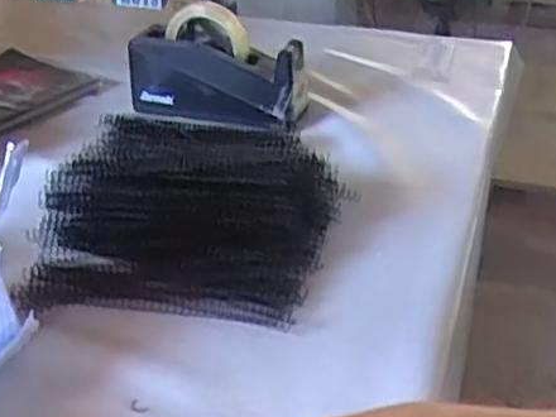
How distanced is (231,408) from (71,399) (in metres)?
0.105

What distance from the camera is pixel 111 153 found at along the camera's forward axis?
686mm

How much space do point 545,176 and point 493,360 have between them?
0.676m

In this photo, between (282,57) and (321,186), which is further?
(282,57)

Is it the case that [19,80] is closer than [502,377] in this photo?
Yes

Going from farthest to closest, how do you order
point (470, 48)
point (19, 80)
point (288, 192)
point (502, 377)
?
point (502, 377) → point (470, 48) → point (19, 80) → point (288, 192)

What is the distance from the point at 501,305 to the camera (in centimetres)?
180.6

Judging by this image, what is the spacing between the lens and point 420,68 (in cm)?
100.5

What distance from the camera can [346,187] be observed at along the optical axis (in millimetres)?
714

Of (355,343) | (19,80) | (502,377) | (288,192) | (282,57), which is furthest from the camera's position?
(502,377)

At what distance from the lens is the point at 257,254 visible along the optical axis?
601 millimetres

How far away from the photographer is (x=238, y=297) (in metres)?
0.582

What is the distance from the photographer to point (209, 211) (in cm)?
61.8

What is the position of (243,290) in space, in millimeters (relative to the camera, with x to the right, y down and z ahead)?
(-27, 62, 586)

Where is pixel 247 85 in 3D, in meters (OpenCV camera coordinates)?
(-0.034, -0.134, 0.828)

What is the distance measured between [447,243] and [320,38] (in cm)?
50.8

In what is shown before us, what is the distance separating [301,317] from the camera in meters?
0.570

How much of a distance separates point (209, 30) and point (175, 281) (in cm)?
35.6

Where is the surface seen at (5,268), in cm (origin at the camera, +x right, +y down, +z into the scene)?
(-22.5, 5.0, 62.6)

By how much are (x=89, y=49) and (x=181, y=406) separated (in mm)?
733

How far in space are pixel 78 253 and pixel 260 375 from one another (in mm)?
201

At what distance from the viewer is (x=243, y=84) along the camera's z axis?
830 millimetres

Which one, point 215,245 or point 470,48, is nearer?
point 215,245
